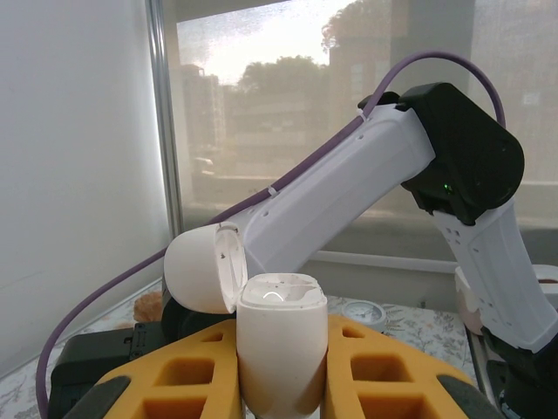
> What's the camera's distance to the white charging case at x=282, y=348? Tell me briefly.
Depth: 0.067 m.
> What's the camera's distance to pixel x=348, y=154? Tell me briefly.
Depth: 0.255 m.
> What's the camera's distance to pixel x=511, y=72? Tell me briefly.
Depth: 0.668 m.
